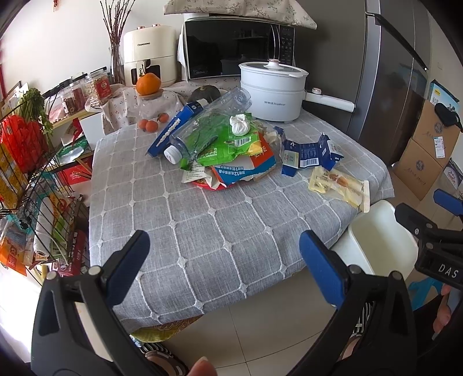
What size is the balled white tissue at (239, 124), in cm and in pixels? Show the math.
True size ≈ 3.7 cm
Endpoints: (231, 127), (249, 122)
Size in the image = √((249 − 231)² + (127 − 122)²) = 19 px
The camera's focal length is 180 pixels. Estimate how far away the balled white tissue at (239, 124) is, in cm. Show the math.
Depth = focal length × true size ÷ size in the image = 180 × 3.7 ÷ 19 = 35.1 cm
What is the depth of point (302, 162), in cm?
38.6
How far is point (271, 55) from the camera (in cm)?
58.2
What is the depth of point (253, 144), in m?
0.305
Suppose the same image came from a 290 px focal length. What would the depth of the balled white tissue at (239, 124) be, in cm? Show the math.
Depth = focal length × true size ÷ size in the image = 290 × 3.7 ÷ 19 = 56.5 cm
